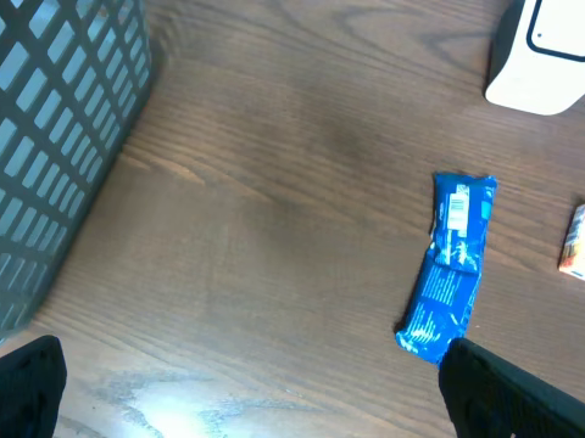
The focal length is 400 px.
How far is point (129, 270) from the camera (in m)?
0.40
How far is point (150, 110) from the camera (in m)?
0.44
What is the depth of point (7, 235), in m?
0.27
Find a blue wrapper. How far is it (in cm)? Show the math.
Location: (451, 271)
Edges: (425, 359), (471, 176)
Size in pixels = √((471 - 425)² + (359 - 176)²) = 189 px
Actual size ≈ 19.0 cm
Distance from the camera = focal length · actual size / size in pixels = 400 · 19.0 / 189 = 40.2 cm
